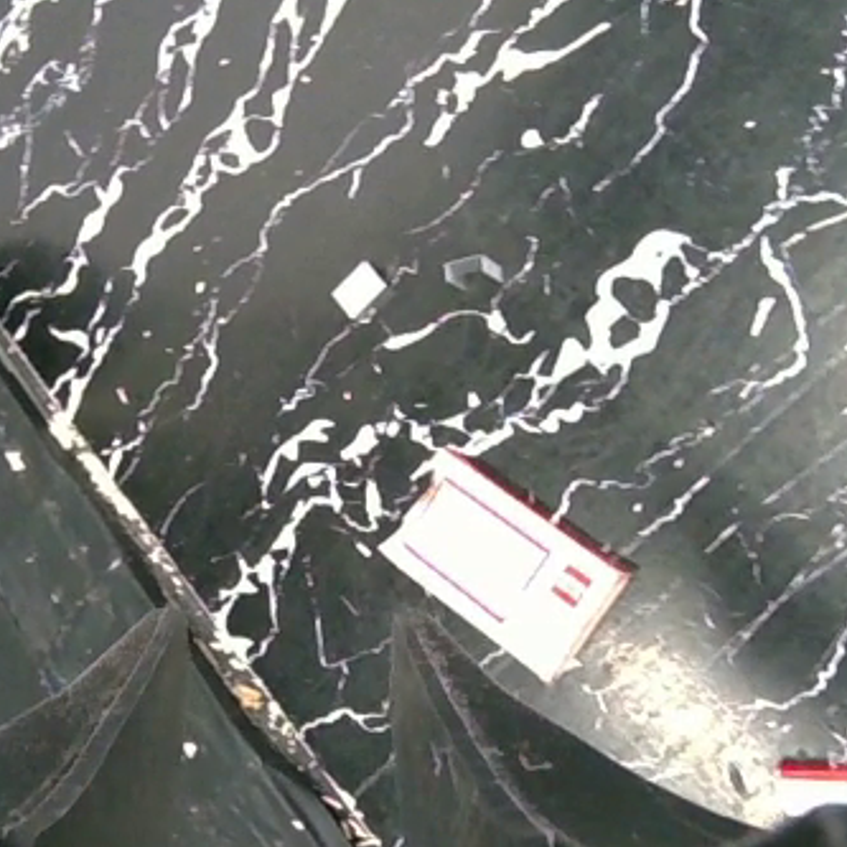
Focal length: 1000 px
The estimate for the length of the white-and-red box @ [535, 586] is 0.066 metres.
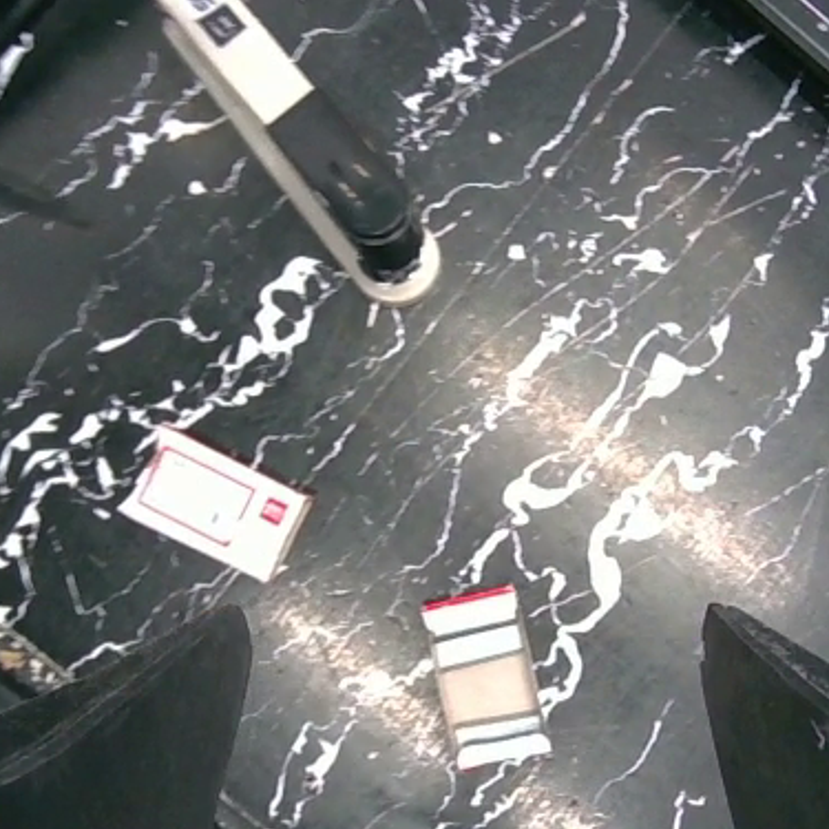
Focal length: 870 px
The estimate for the length of the small box @ [202, 498] is 0.066 metres.
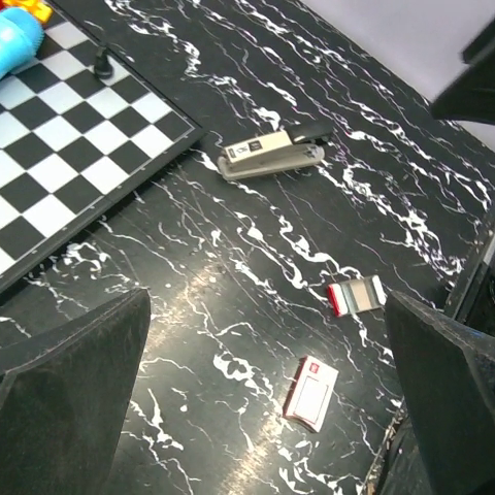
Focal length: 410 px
The estimate for the length of the stapler is 0.148 metres.
